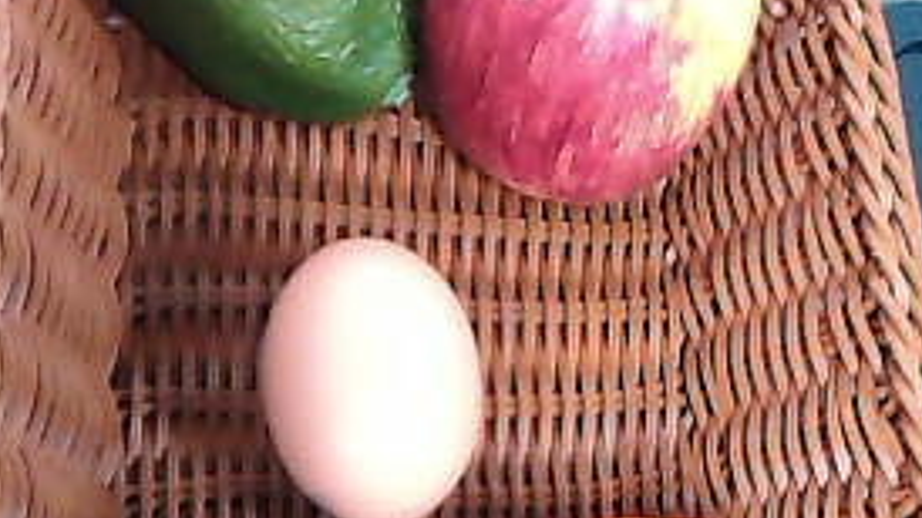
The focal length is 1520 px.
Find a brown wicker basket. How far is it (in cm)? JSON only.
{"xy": [715, 351], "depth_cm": 35.2}
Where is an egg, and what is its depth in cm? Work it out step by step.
Pixel: (371, 358)
Opposite edges: (265, 395), (479, 374)
Span in pixels = √((479 − 265)² + (395 − 374)²) = 215 px
Actual span ≈ 4.2 cm
Distance from the camera = focal length × actual span ÷ span in pixels = 1520 × 4.2 ÷ 215 = 29.7 cm
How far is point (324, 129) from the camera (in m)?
0.35
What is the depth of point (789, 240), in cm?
34.1
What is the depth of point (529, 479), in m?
0.34
